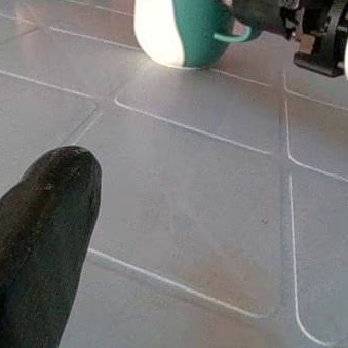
Q1. Pick the nearer of the mug at [179, 0] and the surface at [34, 212].
a) the surface at [34, 212] b) the mug at [179, 0]
A1. a

Q2. How much is the distance from the surface at [139, 121] to the mug at [179, 0]?
a) 4 centimetres b) 10 centimetres c) 7 centimetres
A2. b

Q3. how far past the surface at [21, 288] is the surface at [96, 137], depth-wise
a) 16 centimetres b) 27 centimetres c) 77 centimetres d) 45 centimetres
A3. a

Q4. Find the distance between the surface at [304, 157] and the camera.
a) 23 centimetres b) 15 centimetres
A4. a

Q5. Estimate the true distance between the surface at [34, 111] and the surface at [34, 212].
a) 18 centimetres b) 8 centimetres
A5. a

